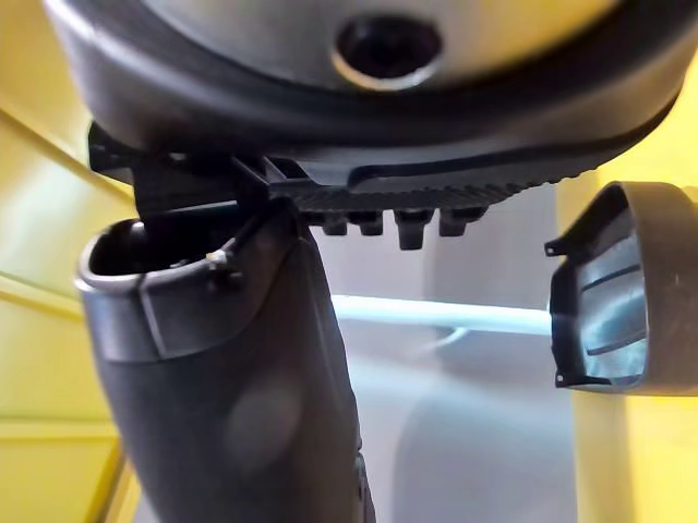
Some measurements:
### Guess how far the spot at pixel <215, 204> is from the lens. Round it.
6 centimetres

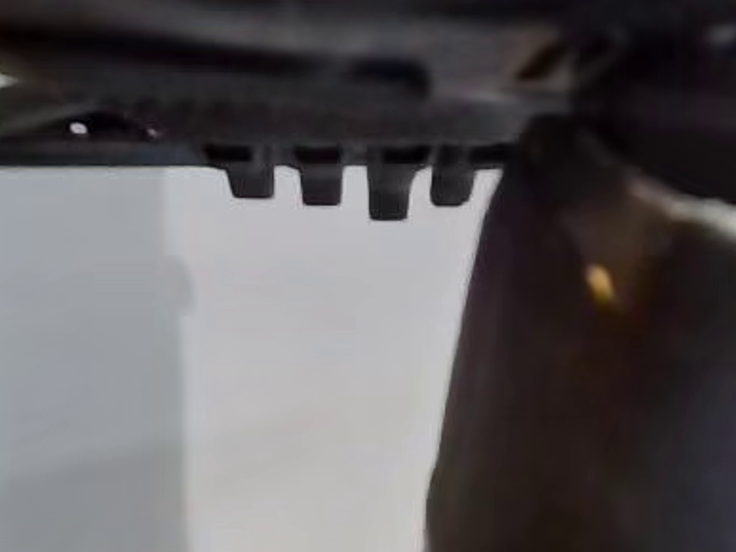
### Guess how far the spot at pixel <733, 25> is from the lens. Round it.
5 centimetres

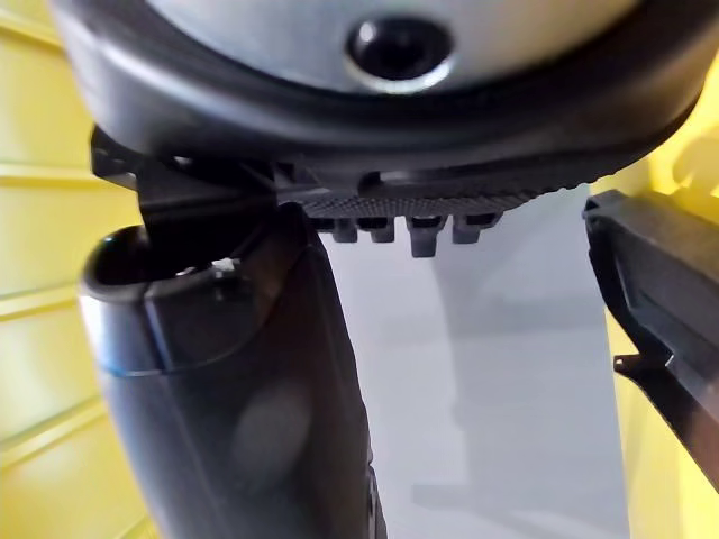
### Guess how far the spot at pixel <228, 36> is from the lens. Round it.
5 centimetres

